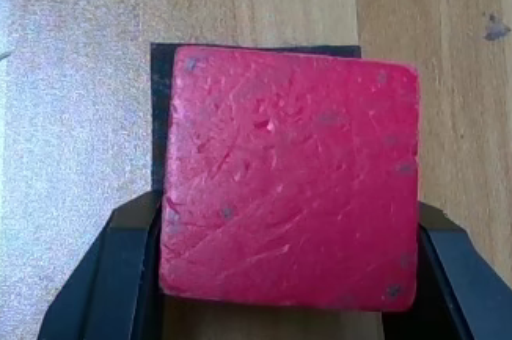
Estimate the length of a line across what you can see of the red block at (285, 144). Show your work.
Real size ≈ 4.2 cm
Endpoints: (282, 305), (287, 48)
Apparent size = sqrt((287 - 282)^2 + (305 - 48)^2) = 257 px
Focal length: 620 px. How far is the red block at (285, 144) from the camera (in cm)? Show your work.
Distance from the camera = focal length * real size / apparent size = 620 * 4.2 / 257 = 10.1 cm
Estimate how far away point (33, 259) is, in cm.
12.7
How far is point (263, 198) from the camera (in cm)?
9.8
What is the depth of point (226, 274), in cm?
9.7
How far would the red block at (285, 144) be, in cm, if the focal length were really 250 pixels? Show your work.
Distance from the camera = focal length * real size / apparent size = 250 * 4.2 / 257 = 4.1 cm
